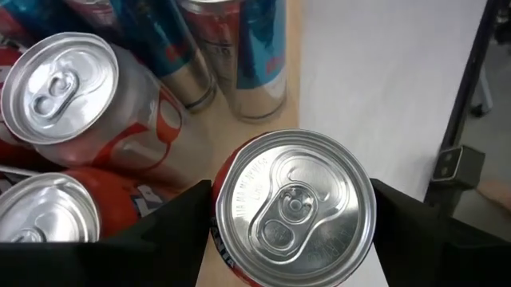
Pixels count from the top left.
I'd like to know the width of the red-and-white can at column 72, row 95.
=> Around 5.4 centimeters
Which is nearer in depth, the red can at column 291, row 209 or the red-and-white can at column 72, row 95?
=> The red can
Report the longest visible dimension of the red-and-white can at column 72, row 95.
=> Around 13.4 centimeters
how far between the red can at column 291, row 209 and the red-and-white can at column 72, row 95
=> Around 10.3 centimeters
